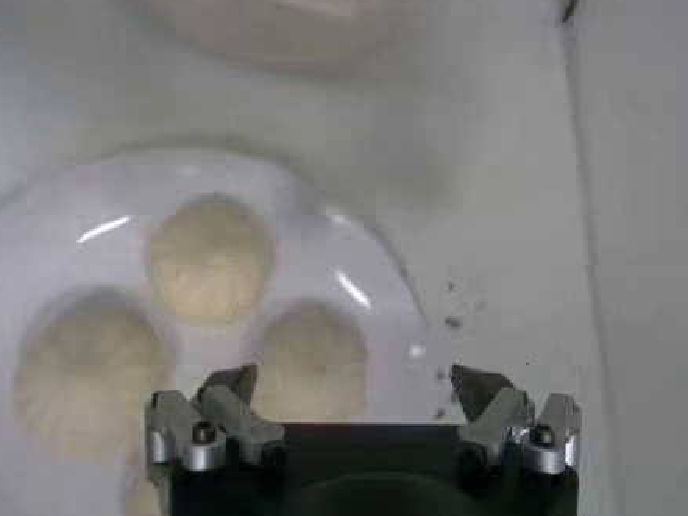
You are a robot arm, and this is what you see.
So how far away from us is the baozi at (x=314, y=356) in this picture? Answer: Roughly 346 mm.
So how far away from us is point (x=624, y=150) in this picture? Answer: Roughly 462 mm.
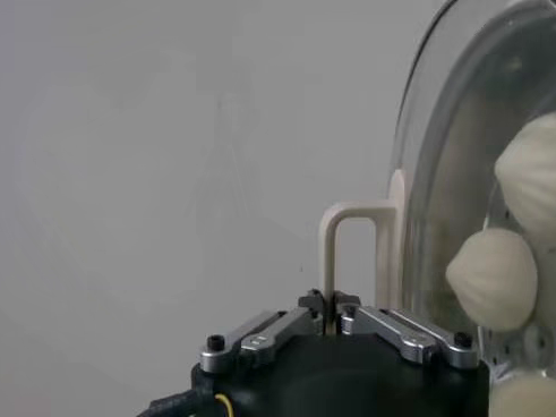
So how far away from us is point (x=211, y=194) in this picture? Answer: Roughly 547 mm.
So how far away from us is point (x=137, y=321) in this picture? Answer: Roughly 572 mm.
